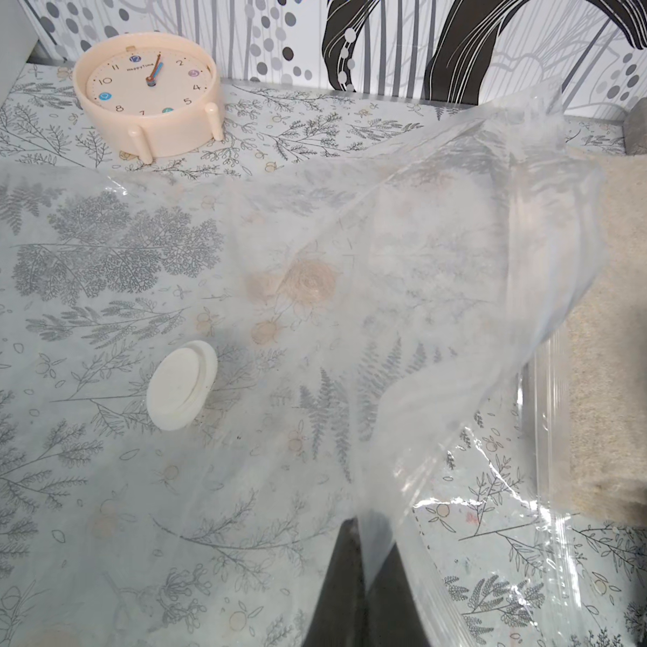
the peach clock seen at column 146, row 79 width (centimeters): 12.1
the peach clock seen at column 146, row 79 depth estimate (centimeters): 33.9
